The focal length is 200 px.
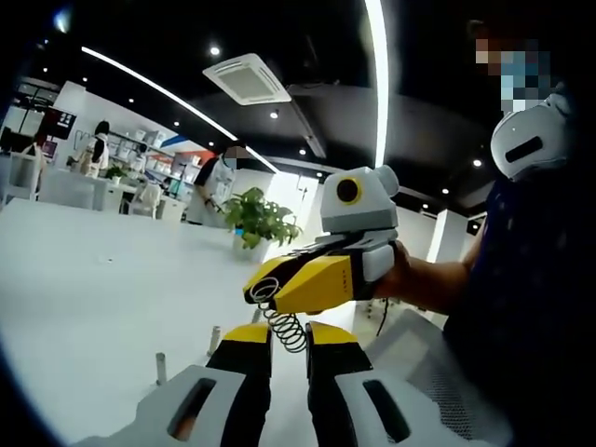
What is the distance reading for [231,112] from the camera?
3.84 metres

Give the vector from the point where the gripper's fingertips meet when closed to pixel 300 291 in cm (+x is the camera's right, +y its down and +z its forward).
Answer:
(-0.1, -3.0, -2.4)

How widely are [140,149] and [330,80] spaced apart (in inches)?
189.90

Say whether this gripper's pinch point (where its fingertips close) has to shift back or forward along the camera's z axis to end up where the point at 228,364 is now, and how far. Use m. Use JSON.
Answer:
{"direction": "back", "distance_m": 0.054}

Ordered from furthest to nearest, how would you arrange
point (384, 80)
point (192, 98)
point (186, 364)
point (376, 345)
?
point (192, 98) → point (384, 80) → point (376, 345) → point (186, 364)

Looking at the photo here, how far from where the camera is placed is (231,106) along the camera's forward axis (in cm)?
361.6

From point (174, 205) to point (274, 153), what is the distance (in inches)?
137.41

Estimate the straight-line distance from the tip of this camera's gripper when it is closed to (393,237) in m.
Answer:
0.11

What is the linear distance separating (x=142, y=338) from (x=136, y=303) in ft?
0.34

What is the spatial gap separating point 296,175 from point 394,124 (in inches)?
147.25

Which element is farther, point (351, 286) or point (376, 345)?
point (376, 345)

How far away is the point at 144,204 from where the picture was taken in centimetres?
215.9

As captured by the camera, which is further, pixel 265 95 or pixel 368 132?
pixel 368 132

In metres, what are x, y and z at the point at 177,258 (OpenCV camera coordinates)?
(-0.407, 0.097, 0.594)

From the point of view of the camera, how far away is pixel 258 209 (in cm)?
87.6

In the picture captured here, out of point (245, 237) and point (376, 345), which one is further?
point (245, 237)

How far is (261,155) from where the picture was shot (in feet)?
18.46

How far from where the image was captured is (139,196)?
211.1 cm

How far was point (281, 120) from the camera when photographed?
390.0 cm

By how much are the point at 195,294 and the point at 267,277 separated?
1.308ft

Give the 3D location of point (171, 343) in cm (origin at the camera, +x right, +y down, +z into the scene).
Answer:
(-19.4, 17.7, 22.8)

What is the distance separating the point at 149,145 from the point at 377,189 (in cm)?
583.9

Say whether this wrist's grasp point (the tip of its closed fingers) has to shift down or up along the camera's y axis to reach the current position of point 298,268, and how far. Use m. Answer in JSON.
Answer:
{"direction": "up", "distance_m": 0.032}

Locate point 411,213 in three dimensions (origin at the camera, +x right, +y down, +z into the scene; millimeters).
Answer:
(3326, -482, 4934)

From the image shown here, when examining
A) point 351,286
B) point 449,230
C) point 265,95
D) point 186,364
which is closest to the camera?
point 351,286

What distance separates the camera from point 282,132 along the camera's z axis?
4462 mm

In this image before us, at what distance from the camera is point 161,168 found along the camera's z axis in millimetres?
4243
